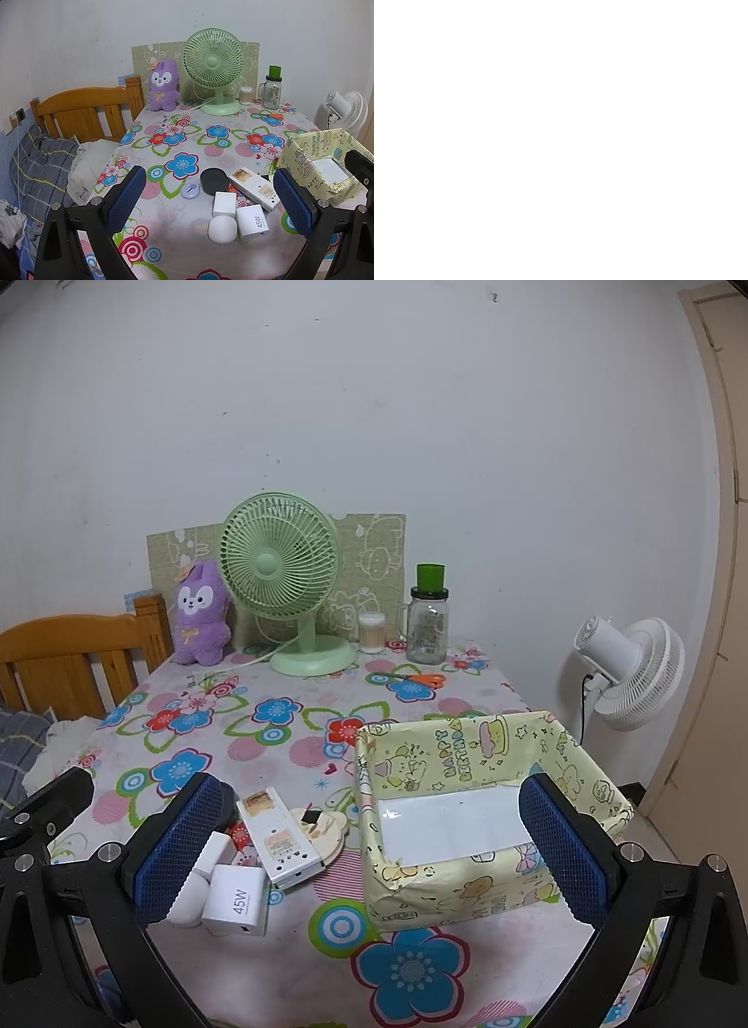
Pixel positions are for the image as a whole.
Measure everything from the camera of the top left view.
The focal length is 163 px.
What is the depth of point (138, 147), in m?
0.446
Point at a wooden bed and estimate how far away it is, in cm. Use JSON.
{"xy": [85, 108], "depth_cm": 70.1}
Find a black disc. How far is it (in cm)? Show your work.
Position in the image: (214, 180)
Edges: (201, 185), (227, 176)
Span in the image = sqrt((227 - 201)**2 + (185 - 176)**2) = 28 px
Actual span ~ 5.6 cm
Distance = focal length * actual span / span in the image = 163 * 5.6 / 28 = 32.6 cm
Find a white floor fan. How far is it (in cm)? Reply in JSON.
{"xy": [344, 112], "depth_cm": 64.9}
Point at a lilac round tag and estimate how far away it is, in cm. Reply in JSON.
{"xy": [190, 189], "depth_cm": 30.4}
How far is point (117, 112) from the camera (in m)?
0.732
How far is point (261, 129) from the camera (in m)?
0.522
